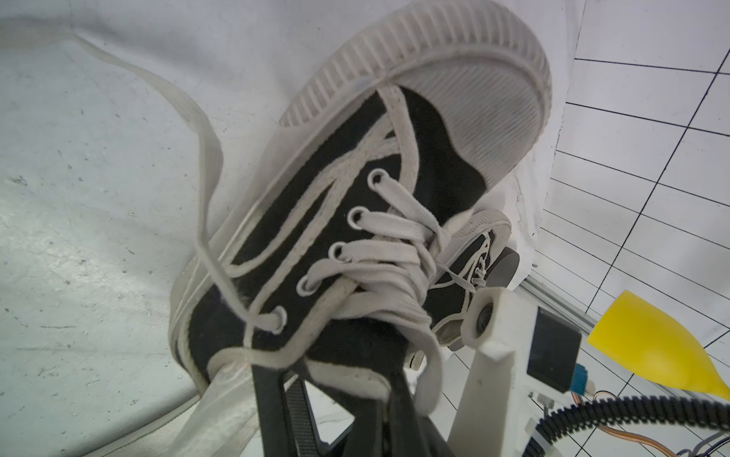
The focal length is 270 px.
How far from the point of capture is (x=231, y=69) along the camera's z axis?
14.9 cm

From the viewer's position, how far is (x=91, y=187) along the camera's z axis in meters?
0.143

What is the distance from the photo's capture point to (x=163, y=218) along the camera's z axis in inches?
6.54

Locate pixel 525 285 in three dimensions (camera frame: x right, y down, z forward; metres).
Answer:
(0.422, 0.140, 0.689)

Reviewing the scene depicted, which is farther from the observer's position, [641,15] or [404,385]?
[641,15]

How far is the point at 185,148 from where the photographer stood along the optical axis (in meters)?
0.155

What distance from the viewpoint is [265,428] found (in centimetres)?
9.0

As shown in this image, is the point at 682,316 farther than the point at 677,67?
Yes

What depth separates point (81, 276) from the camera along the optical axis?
0.158m

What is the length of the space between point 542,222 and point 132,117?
644 mm

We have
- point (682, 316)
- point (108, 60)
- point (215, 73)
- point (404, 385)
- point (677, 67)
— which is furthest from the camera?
point (682, 316)

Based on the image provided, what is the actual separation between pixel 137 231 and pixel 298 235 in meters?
0.118

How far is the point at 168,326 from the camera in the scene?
20.0 cm

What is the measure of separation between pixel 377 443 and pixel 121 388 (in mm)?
232

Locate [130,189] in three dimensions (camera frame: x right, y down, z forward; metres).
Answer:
(-0.124, -0.020, 0.151)

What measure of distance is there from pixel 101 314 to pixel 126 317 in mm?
12

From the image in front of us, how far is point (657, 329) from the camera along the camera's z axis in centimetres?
29.7
